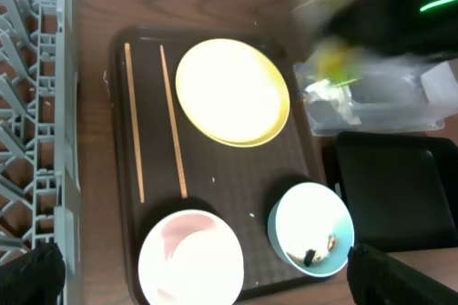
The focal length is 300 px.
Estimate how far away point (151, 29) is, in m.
0.46
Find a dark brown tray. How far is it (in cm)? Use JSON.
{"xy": [254, 173], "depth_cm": 43.4}
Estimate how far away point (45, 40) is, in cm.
40.4
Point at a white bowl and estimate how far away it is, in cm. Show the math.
Position in the image: (192, 259)
Edges: (138, 264), (242, 264)
Size in the image = 242 - 138 = 104 px
Physical size ≈ 11.8 cm
Depth = focal length * physical size / size in the image = 300 * 11.8 / 104 = 34.0 cm
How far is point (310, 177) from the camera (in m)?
0.46
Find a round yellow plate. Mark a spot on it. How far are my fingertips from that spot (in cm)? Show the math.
Where the fingertips would meet: at (200, 261), depth ≈ 9.5 cm
Round yellow plate: at (230, 86), depth ≈ 47.0 cm
Forward = object depth - fingertip depth = 47.0 - 9.5 = 37.5 cm
Right of the fingertips ≈ 4.4 cm
Down from the fingertips ≈ -14.5 cm
Distance = sqrt(forward^2 + right^2 + down^2) = sqrt(37.5^2 + 4.4^2 + (-14.5)^2) = 40.4 cm
